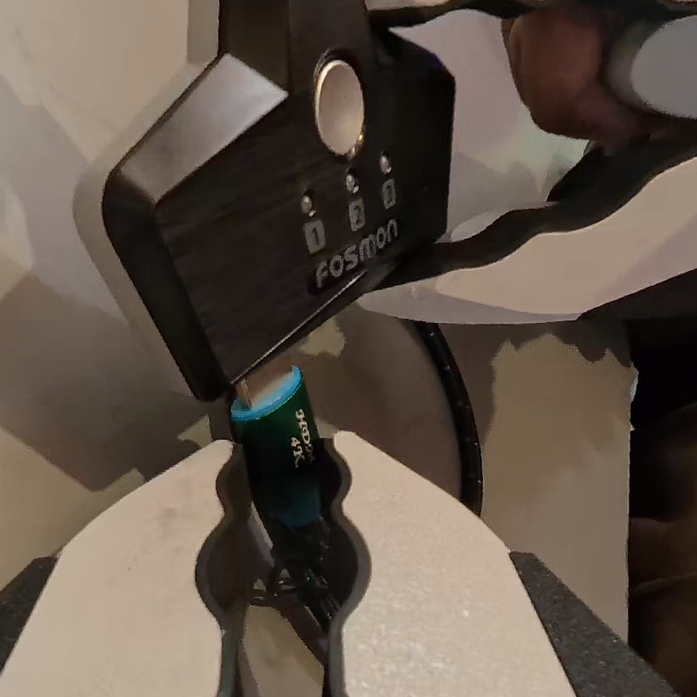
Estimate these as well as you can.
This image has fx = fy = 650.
the surface at (109,570) range from camera	8.3 cm
the surface at (307,245) range from camera	12.5 cm
the surface at (178,379) range from camera	11.4 cm
the surface at (501,673) range from camera	7.1 cm
